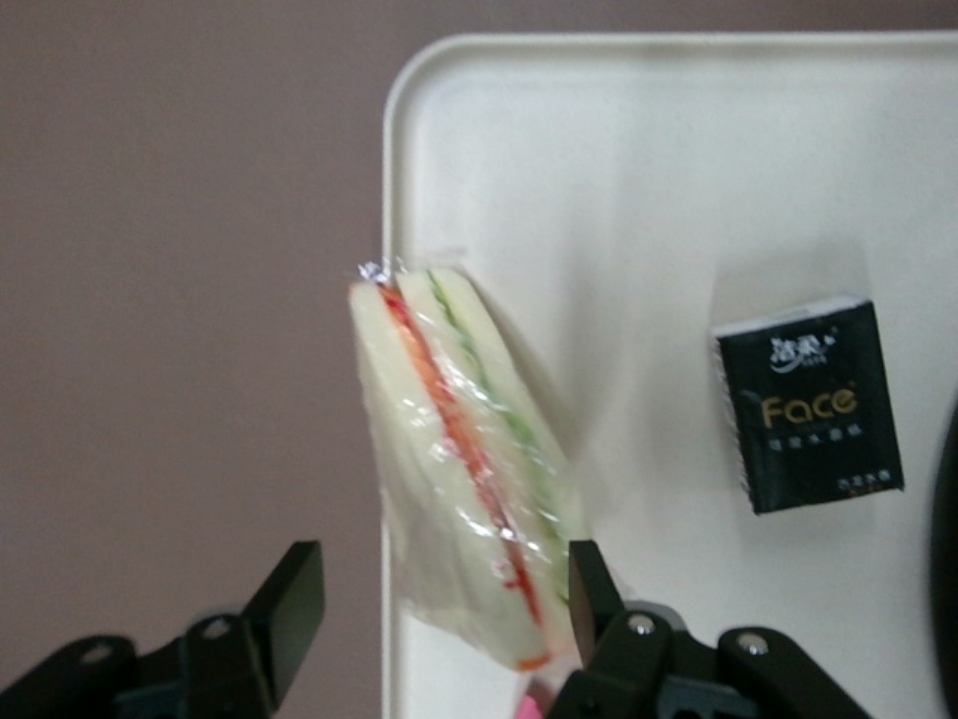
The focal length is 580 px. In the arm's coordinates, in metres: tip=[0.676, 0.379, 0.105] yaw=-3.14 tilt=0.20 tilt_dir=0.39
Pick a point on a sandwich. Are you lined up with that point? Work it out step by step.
Sandwich: pixel (458, 480)
Spot straight below the gripper: (474, 503)
Offset right in the image ≈ -0.006 m
Offset up in the image ≈ 0.006 m
Image right, in the arm's axes = (cos(yaw), sin(yaw)) = (cos(-3.14), sin(-3.14)) = (-1.000, -0.002)
Image up, in the arm's axes = (-sin(yaw), cos(yaw)) = (0.002, -1.000)
Move = offset right * image right + offset up * image up = -0.006 * (-1.000, -0.002) + 0.006 * (0.002, -1.000) = (0.006, -0.006) m
Goal = tip + move = (0.676, 0.379) + (0.006, -0.006) = (0.682, 0.373) m
Length of the move = sqrt(0.006^2 + (-0.006)^2) = 0.008 m
Lined up (within 0.02 m)? 0.008 < 0.02, so yes
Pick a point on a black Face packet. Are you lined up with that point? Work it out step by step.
Black Face packet: pixel (809, 402)
Spot straight below the gripper: (474, 503)
Offset right in the image ≈ 0.112 m
Offset up in the image ≈ 0.026 m
Image right, in the arm's axes = (cos(yaw), sin(yaw)) = (cos(-3.14), sin(-3.14)) = (-1.000, -0.002)
Image up, in the arm's axes = (-sin(yaw), cos(yaw)) = (0.002, -1.000)
Move = offset right * image right + offset up * image up = 0.112 * (-1.000, -0.002) + 0.026 * (0.002, -1.000) = (-0.112, -0.026) m
Goal = tip + move = (0.676, 0.379) + (-0.112, -0.026) = (0.564, 0.353) m
Length of the move = sqrt((-0.112)^2 + (-0.026)^2) = 0.115 m
Lined up (within 0.02 m)? 0.115 >= 0.02, so no
